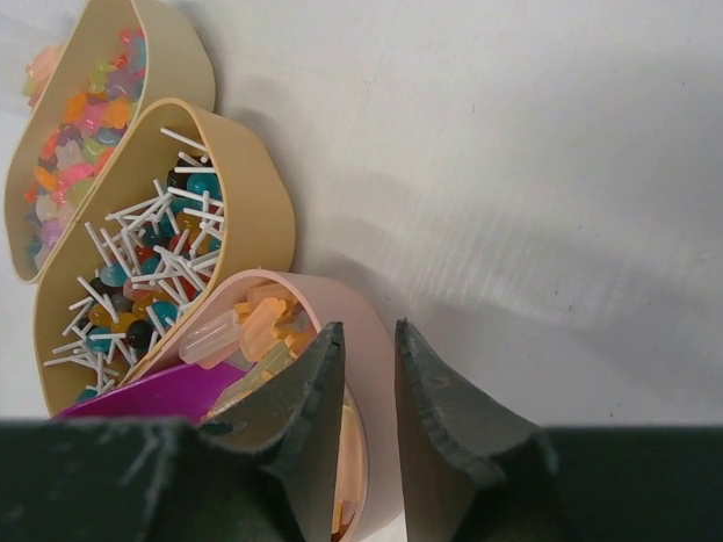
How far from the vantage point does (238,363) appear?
0.217 metres

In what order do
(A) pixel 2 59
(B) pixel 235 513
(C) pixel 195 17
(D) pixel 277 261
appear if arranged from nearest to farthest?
(B) pixel 235 513, (D) pixel 277 261, (C) pixel 195 17, (A) pixel 2 59

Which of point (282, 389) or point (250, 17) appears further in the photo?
point (250, 17)

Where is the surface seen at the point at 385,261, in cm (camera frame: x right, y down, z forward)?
(1.0, -0.4, 19.6)

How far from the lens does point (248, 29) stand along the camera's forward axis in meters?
0.258

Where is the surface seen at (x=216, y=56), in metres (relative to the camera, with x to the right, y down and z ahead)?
(-0.079, -0.117, 0.274)

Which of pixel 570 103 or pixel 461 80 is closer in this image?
pixel 570 103

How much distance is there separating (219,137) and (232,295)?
66mm

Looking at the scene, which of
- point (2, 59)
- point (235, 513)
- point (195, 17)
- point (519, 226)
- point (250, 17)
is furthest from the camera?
point (2, 59)

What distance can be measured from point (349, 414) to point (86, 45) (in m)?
0.277

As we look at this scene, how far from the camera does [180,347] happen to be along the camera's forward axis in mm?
211

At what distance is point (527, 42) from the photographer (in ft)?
0.541

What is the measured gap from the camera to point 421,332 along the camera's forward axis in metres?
0.183

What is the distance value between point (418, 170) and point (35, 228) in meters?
0.281

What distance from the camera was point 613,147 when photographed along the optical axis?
14.6 centimetres

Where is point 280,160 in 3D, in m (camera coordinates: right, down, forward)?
(-0.038, -0.052, 0.237)

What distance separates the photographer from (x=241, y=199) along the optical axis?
0.640ft

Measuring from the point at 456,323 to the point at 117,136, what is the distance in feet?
0.754

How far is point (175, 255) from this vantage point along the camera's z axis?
245 millimetres

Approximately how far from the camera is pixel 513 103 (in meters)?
0.167

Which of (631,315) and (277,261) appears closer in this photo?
(631,315)

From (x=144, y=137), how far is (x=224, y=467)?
237 millimetres

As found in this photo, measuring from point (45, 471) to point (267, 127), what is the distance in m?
0.228
